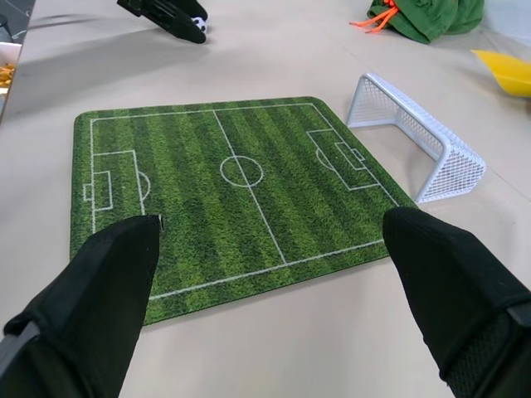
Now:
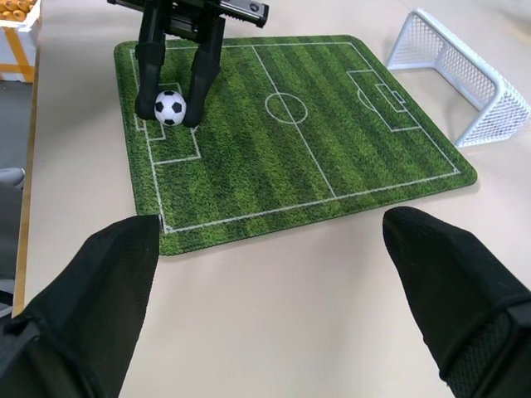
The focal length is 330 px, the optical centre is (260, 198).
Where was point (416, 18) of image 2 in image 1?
[368, 81]
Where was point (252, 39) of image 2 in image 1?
[214, 104]
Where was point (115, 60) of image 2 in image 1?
[74, 130]
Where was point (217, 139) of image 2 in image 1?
[166, 206]
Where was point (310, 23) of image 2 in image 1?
[274, 87]
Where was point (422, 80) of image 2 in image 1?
[383, 137]
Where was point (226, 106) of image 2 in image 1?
[179, 172]
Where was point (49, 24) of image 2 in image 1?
[15, 98]
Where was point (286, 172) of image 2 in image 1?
[235, 239]
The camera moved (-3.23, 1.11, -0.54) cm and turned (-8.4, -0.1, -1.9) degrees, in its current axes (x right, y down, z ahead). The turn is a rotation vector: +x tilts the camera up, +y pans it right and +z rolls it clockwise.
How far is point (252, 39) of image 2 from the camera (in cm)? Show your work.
Same point in image 1: (214, 104)
Lens distortion: small
With the camera's turn undone = (214, 104) rotated by (8.4, 0.1, 1.9) degrees = (216, 47)
Shift in x = 216 - 252 = -36 px
Pixels from centre = 216 - 260 = -44 px
Depth = (focal length * move right - pixels from centre * move ahead) / shift = (330 * (-3.23) - (-44) * (-0.54)) / (-36) = (-1065.9 - 23.76) / (-36) = -1089.66 / (-36) = 30.3 cm
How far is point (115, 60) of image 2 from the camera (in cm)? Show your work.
Same point in image 1: (74, 130)
Lens distortion: small
With the camera's turn undone = (74, 130) rotated by (8.4, 0.1, 1.9) degrees = (70, 71)
Shift in x = 70 - 115 = -45 px
Pixels from centre = 70 - 260 = -190 px
Depth = (focal length * move right - pixels from centre * move ahead) / shift = (330 * (-3.23) - (-190) * (-0.54)) / (-45) = (-1065.9 - 102.6) / (-45) = -1168.5 / (-45) = 26.0 cm
